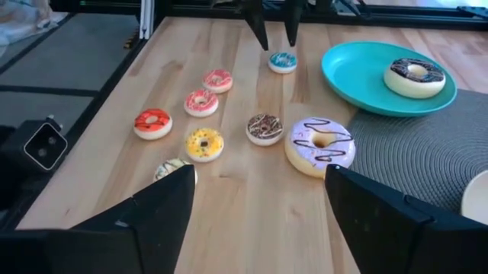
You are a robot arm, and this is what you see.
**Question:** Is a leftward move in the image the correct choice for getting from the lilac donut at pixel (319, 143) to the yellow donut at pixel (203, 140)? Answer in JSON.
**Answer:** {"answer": "yes"}

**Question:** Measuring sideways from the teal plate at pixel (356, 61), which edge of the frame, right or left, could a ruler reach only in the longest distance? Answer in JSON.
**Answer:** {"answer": "left"}

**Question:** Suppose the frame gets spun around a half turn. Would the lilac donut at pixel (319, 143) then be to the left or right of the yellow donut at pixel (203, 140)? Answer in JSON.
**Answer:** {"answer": "left"}

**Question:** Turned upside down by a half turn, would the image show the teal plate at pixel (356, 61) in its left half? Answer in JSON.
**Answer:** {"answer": "yes"}

